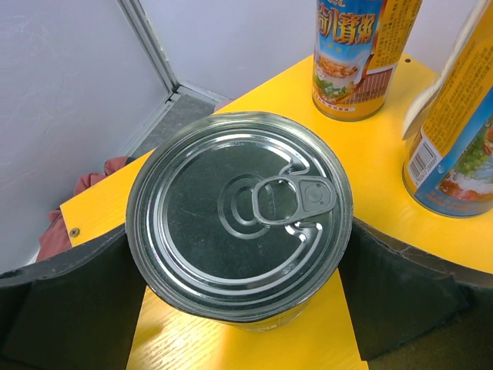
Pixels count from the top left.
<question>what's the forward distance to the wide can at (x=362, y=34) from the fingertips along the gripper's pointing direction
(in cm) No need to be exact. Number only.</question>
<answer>11</answer>
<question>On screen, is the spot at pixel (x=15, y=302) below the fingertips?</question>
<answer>yes</answer>
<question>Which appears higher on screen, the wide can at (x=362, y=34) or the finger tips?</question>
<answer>the wide can at (x=362, y=34)</answer>
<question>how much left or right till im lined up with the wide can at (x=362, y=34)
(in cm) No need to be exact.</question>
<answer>right: 7</answer>
